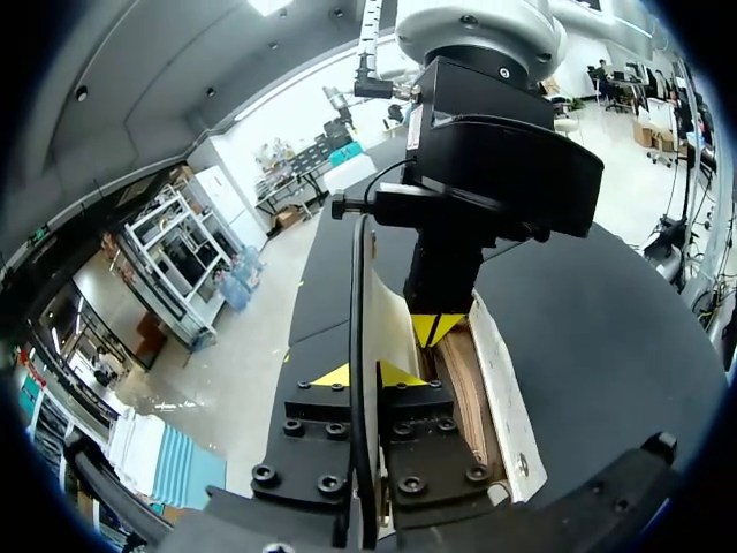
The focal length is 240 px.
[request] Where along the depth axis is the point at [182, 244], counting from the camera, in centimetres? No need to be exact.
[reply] about 289 cm
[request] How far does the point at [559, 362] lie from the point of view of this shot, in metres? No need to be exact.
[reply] about 0.22 m
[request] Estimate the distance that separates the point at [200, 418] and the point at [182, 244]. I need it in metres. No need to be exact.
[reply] about 2.55 m
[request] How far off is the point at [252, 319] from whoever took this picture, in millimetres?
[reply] about 2524 mm
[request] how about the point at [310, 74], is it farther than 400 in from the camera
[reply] no
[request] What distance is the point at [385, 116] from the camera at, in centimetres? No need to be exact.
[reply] about 419 cm
